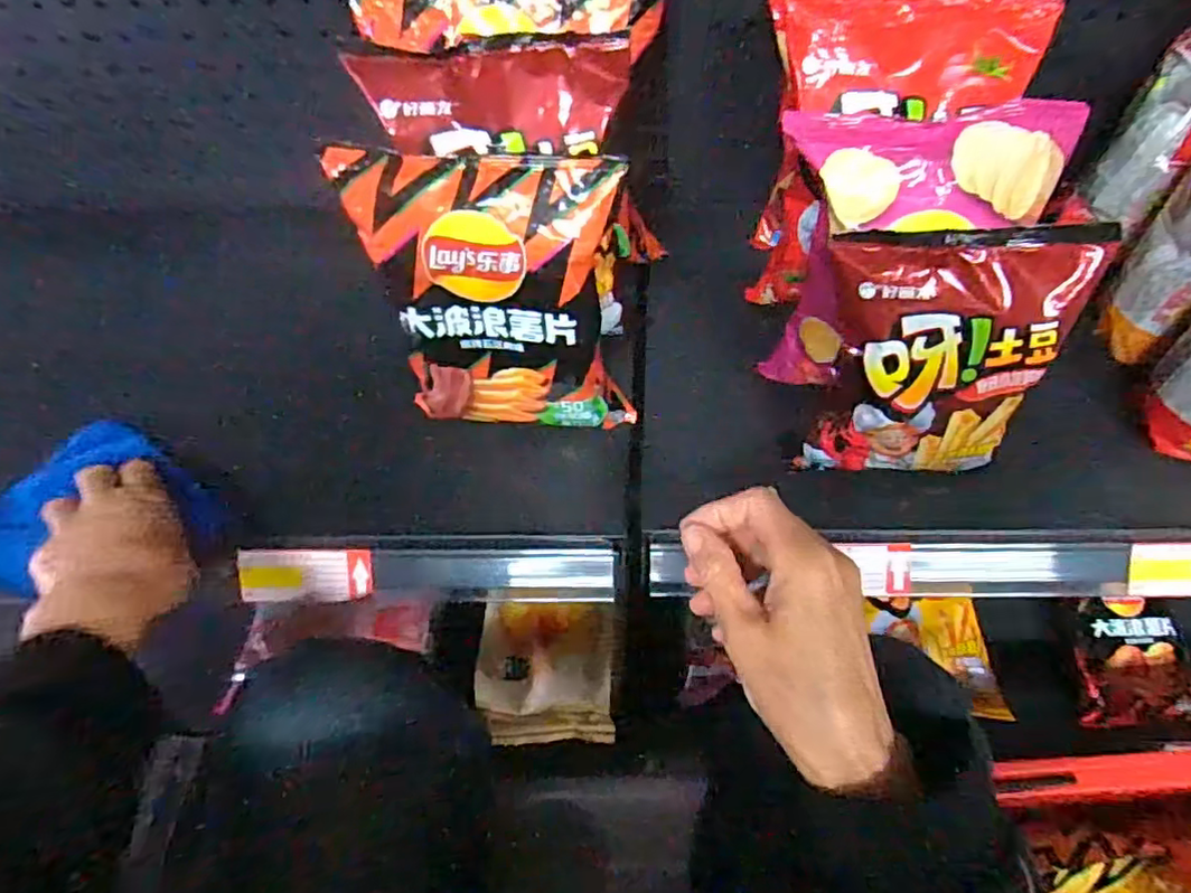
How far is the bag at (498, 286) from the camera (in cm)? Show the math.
Opposite edges: (320, 167), (627, 167)
True span: about 19.5 cm
Apparent span = 627 - 320 = 307 px
Focal length: about 700 px
Distance from the camera = focal length * true span / apparent span = 700 * 19.5 / 307 = 44.5 cm
